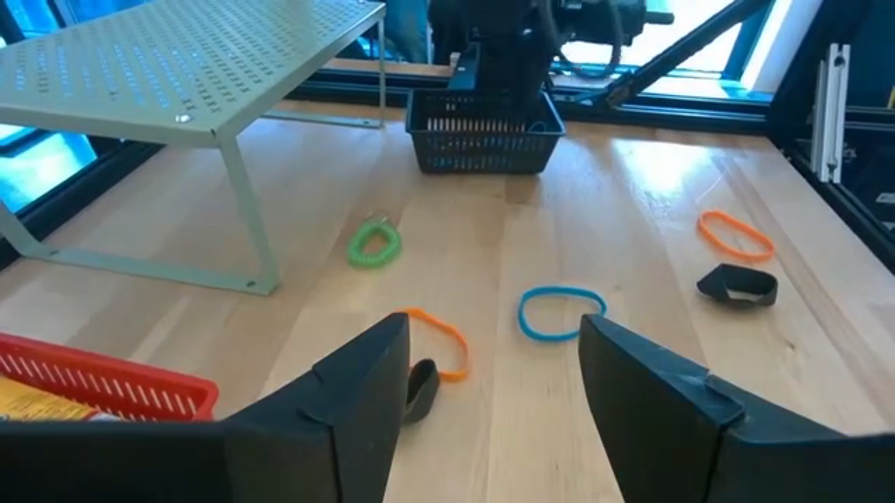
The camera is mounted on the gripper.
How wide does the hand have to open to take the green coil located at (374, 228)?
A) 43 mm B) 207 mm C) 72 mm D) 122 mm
A
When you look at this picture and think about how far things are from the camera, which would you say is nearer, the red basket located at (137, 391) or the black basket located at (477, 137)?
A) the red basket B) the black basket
A
